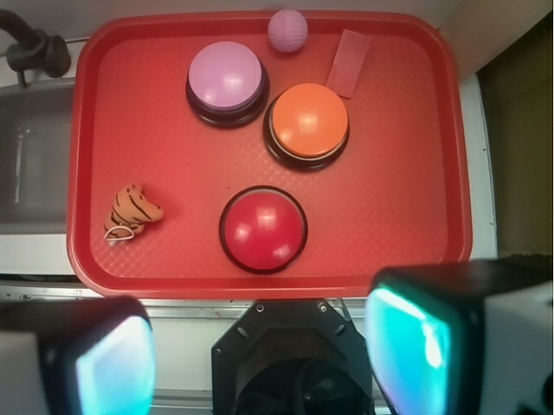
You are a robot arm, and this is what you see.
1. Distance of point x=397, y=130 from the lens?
Approx. 0.307 m.
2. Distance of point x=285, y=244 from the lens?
Approx. 0.260 m.
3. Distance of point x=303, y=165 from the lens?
Approx. 0.288 m.
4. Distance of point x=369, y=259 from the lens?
Approx. 0.293 m.
